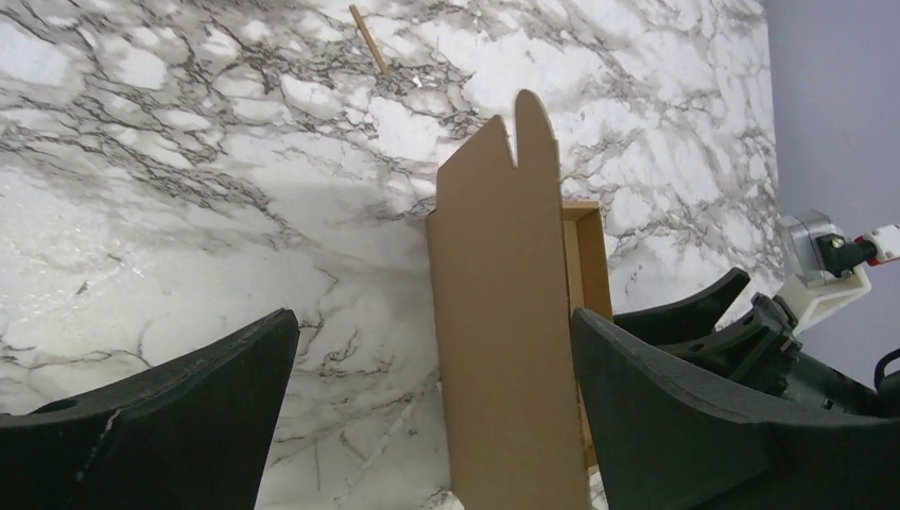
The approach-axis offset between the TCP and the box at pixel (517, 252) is five centimetres.
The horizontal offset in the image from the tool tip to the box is four centimetres to the right.
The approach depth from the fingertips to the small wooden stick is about twenty-three centimetres.
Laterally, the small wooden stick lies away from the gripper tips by four centimetres to the left.
